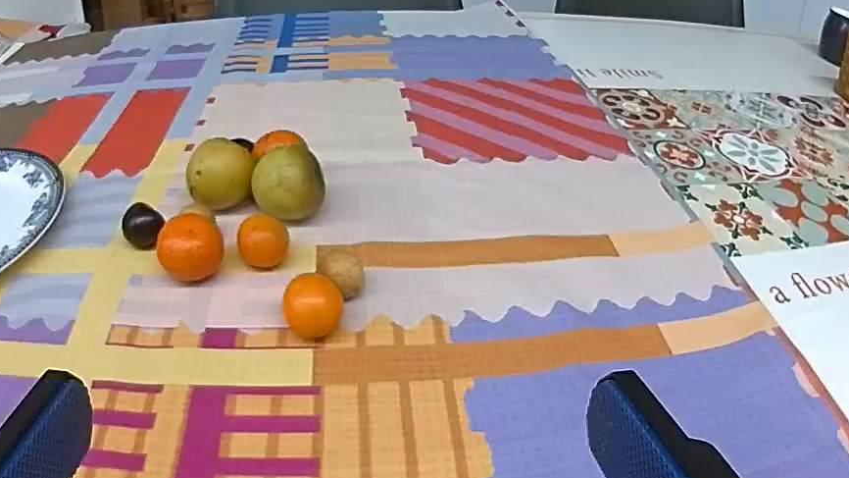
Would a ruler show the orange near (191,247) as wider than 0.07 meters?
Nope

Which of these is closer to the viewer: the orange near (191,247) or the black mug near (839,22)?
orange

